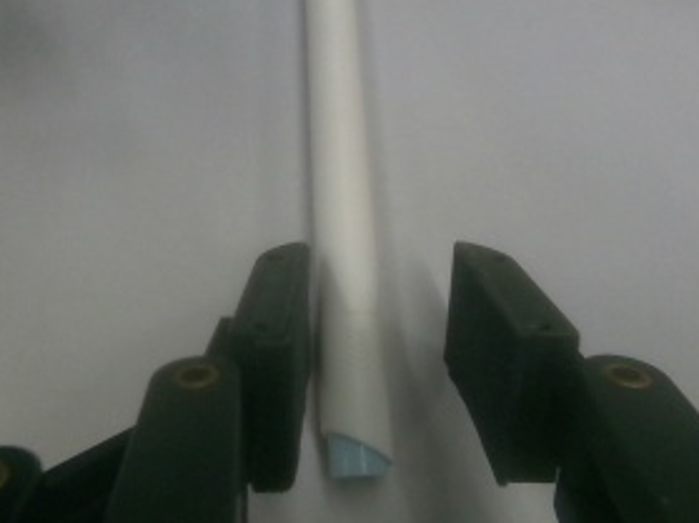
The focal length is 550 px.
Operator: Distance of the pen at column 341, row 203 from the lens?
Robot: 12 centimeters.
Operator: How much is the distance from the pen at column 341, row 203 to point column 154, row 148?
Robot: Looks like 5 centimeters.
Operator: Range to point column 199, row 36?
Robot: Estimated at 14 centimeters.
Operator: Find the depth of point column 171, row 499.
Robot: Roughly 5 centimeters from the viewpoint.
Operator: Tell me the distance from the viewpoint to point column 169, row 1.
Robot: About 14 centimeters.
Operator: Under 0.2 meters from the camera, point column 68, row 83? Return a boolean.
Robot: true
